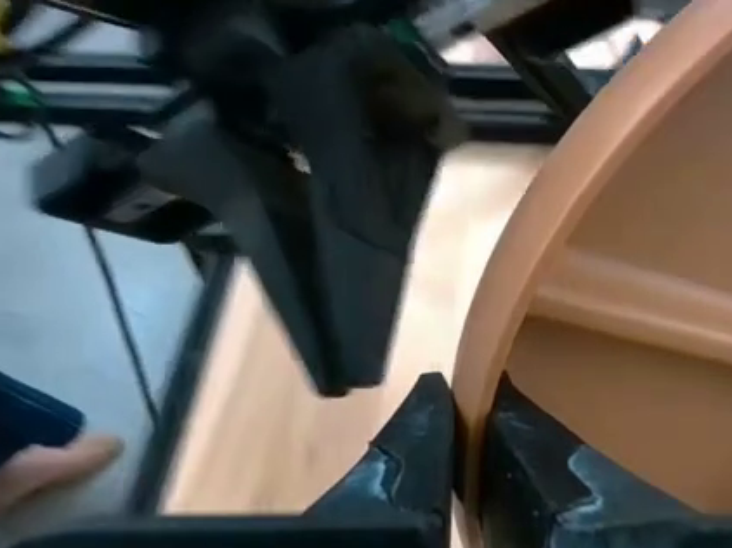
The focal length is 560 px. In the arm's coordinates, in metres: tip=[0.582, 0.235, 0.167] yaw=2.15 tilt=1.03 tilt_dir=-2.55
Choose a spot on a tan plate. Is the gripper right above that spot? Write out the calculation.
Tan plate: pixel (715, 306)
Where the gripper would land: (453, 403)
Error right in the picture: about 0.051 m
Error up in the picture: about 0.014 m
Picture right, in the arm's axes = (cos(yaw), sin(yaw)) = (cos(2.15), sin(2.15)) = (-0.547, 0.837)
Picture up, in the arm's axes = (-sin(yaw), cos(yaw)) = (-0.837, -0.547)
Move = error right * picture right + error up * picture up = 0.051 * (-0.547, 0.837) + 0.014 * (-0.837, -0.547) = (-0.040, 0.035) m
New position = tip + move = (0.582, 0.235) + (-0.040, 0.035) = (0.542, 0.270) m
Length of the move = sqrt((-0.040)^2 + 0.035^2) = 0.053 m
Lined up (within 0.02 m)? 0.053 >= 0.02, so no
